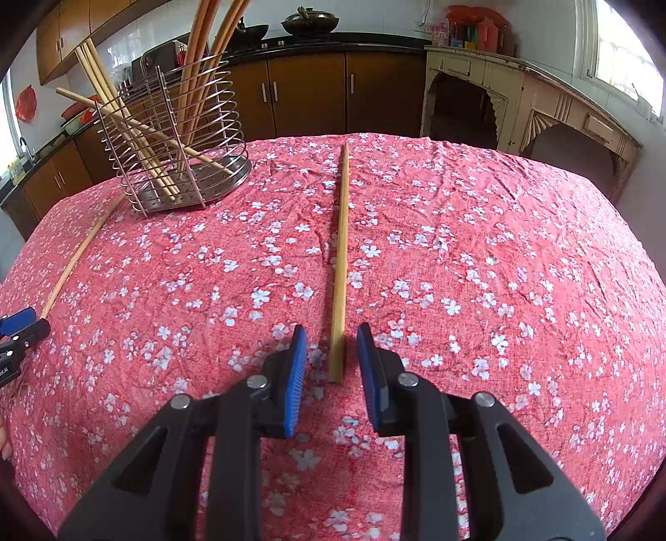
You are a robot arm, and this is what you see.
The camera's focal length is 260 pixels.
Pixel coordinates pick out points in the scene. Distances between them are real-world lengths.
The spot at pixel (419, 373) lies at a distance from the spot at pixel (197, 177) of about 26.3 centimeters.
The depth offset of the spot at pixel (495, 107) relative to the spot at pixel (500, 153) is 18.8 centimeters.
The estimated depth of the spot at pixel (236, 71) from the camera is 89.5 centimeters.
The vector from the spot at pixel (500, 153) to the spot at pixel (512, 302) has a length of 29.7 centimeters.
The camera sees the spot at pixel (512, 302) at a depth of 13.7 centimeters.
The distance from the camera to the spot at pixel (265, 100) is 104.6 centimeters.
